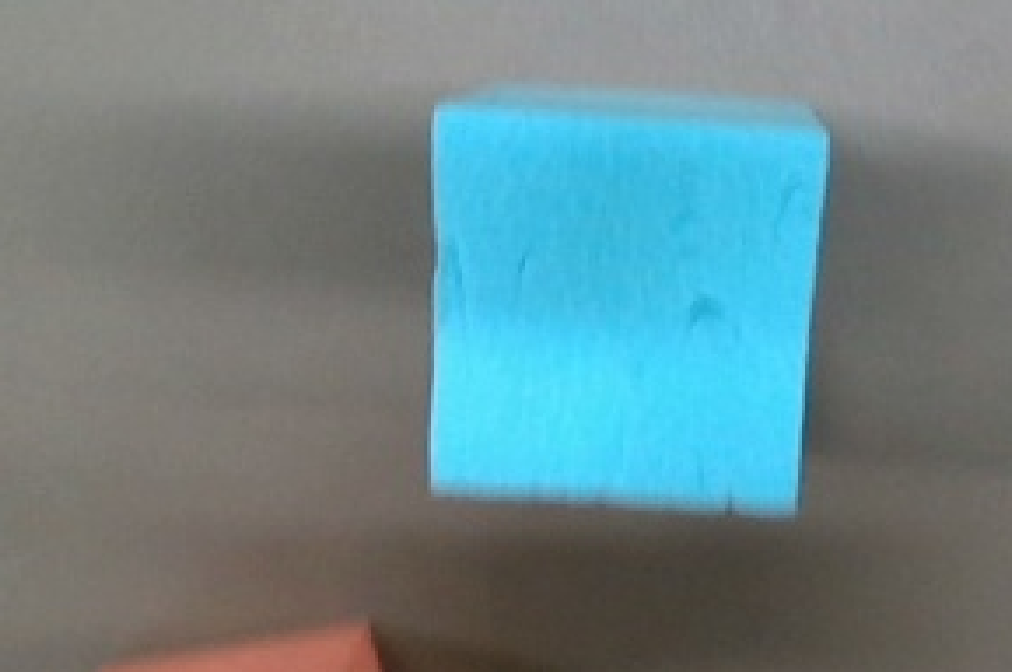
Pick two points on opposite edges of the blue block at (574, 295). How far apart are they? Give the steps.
Real size ≈ 5.6 cm
Edges: (437, 287), (811, 310)
Size in the image = √((811 - 437)² + (310 - 287)²) = 375 px
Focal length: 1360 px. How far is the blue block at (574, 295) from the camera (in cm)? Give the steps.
Distance from the camera = focal length · real size / size in the image = 1360 · 5.6 / 375 = 20.3 cm
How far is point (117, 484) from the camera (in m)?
0.274
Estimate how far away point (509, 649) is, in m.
0.280
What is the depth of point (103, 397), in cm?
27.0
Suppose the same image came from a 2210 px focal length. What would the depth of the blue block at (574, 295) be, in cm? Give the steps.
Distance from the camera = focal length · real size / size in the image = 2210 · 5.6 / 375 = 33.0 cm
